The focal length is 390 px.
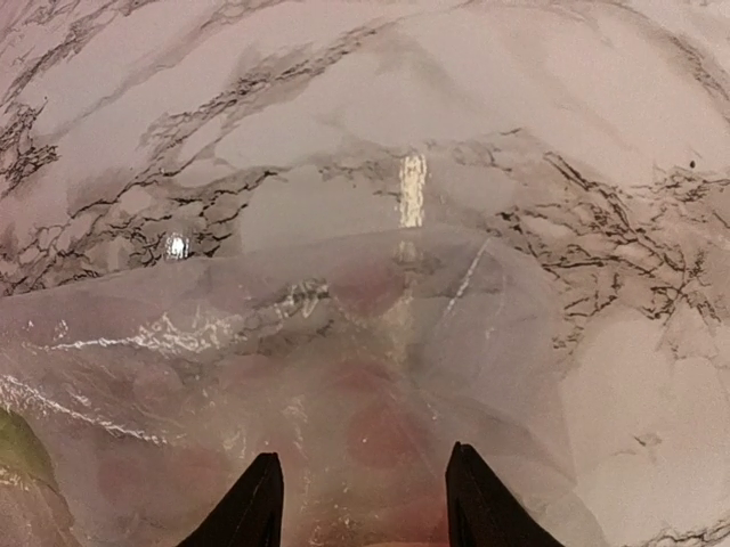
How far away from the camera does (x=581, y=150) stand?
0.417 feet

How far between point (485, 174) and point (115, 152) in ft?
0.575

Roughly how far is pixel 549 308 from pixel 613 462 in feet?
0.219

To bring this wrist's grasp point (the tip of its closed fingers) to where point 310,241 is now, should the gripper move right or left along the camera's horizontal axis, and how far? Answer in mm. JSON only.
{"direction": "left", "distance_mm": 19}

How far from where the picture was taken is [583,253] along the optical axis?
12.4cm

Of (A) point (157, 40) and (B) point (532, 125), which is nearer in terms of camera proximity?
(B) point (532, 125)

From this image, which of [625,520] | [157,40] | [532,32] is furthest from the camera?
[157,40]

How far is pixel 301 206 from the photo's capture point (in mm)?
146

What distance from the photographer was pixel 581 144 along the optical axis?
12.7cm

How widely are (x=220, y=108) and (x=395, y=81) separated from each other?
0.077 metres

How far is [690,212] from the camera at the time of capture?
116 millimetres

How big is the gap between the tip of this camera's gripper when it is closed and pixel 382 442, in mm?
35

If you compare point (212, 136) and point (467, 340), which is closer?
point (467, 340)

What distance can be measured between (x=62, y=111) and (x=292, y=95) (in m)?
0.165

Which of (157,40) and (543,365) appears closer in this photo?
(543,365)

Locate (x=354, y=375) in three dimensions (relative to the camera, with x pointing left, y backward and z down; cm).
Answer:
(0.1, -13.2, 3.6)

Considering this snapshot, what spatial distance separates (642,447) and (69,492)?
0.272m

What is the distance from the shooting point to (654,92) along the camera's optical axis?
0.122 meters

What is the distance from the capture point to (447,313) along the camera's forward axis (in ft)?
0.432

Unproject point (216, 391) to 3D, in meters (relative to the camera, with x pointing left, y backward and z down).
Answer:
(0.054, -0.140, 0.046)

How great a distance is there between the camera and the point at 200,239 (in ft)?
0.502

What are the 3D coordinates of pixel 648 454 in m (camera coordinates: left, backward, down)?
(-0.112, -0.111, 0.071)

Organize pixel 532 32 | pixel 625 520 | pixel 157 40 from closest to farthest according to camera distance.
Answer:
pixel 625 520 < pixel 532 32 < pixel 157 40

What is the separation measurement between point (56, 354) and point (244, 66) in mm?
172

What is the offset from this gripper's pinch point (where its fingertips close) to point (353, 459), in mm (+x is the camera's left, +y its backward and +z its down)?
(3, -34, 16)

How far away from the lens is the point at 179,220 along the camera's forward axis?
0.156 meters

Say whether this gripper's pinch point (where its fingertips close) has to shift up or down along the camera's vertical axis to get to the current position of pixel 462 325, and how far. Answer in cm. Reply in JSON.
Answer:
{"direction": "up", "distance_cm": 3.2}
